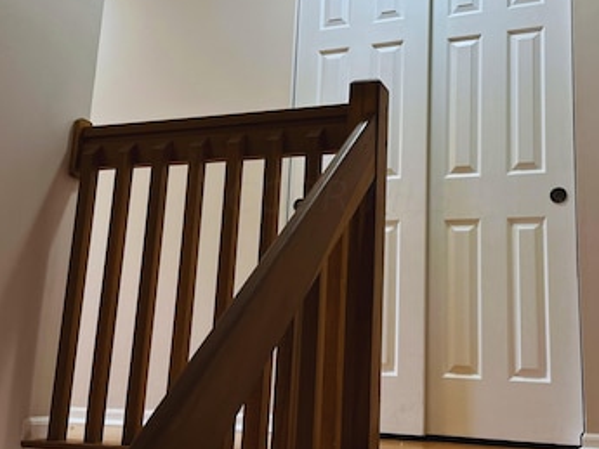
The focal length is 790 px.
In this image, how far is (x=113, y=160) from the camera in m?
2.13

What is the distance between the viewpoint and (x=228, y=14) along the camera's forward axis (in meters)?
3.48

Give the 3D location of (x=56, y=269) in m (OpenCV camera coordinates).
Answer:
(-0.64, 0.12, 2.12)

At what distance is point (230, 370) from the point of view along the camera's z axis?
3.36 feet

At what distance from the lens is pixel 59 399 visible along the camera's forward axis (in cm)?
203

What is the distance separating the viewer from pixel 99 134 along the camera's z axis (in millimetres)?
2149

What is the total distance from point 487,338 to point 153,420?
2.07m

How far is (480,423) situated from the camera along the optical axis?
2.76m

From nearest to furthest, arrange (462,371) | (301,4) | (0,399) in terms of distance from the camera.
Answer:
(0,399)
(462,371)
(301,4)

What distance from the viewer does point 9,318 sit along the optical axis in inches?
77.0

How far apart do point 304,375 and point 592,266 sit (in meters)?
1.59

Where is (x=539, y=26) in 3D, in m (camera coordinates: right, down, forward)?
(0.92, -0.76, 2.94)

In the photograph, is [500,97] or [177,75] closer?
[500,97]

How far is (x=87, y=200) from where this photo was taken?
2.14m

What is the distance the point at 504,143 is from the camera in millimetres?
2908

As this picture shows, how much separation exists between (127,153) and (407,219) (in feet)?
4.03

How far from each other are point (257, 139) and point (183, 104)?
153 centimetres

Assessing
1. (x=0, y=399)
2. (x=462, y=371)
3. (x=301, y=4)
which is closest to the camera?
(x=0, y=399)

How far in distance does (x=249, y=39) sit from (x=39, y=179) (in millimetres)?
1596

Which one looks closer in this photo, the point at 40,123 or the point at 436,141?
the point at 40,123

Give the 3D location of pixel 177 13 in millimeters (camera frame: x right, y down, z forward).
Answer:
(-548, -959, 3559)

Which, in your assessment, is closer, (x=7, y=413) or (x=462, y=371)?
(x=7, y=413)

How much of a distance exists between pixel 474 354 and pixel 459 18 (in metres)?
1.32
